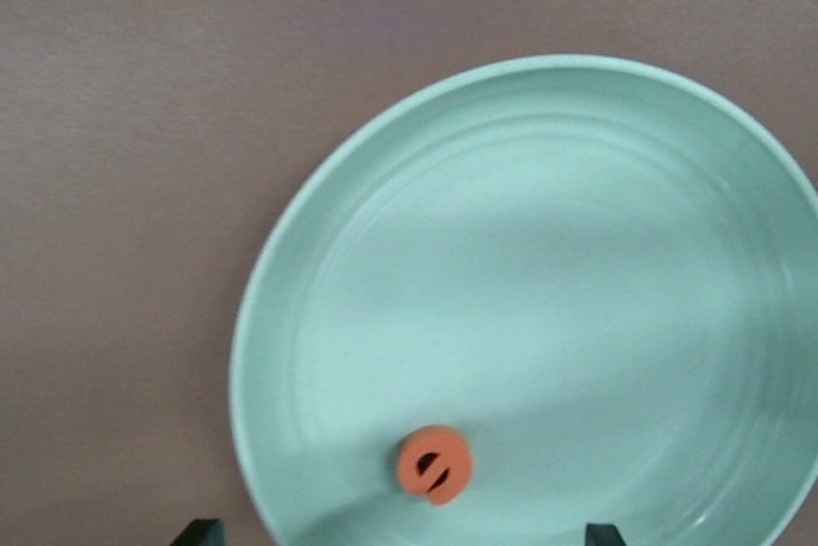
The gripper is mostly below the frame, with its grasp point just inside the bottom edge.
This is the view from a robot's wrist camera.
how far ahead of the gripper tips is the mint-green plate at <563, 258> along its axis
4.7 cm

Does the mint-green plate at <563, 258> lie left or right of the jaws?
Right

